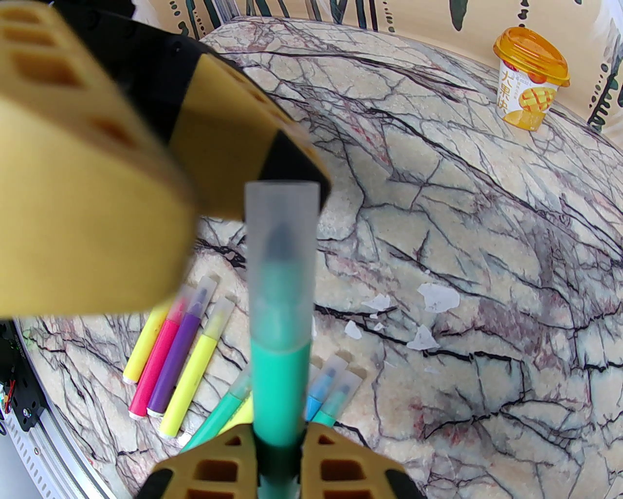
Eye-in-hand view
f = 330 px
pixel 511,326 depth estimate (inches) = 8.2
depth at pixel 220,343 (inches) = 10.3
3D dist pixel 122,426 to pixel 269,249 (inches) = 11.1
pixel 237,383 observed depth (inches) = 9.2
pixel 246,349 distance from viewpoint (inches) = 10.1
